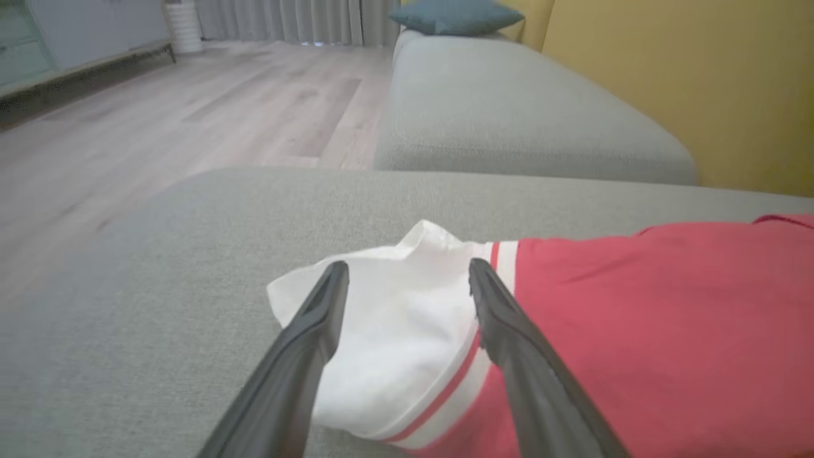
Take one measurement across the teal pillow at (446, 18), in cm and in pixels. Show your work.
Actual size: about 63.0 cm
Endpoints: (390, 18), (523, 18)
Size in the image = 523 - 390 = 133 px
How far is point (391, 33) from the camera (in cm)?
306.0
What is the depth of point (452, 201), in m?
0.291
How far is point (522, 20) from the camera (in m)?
1.450
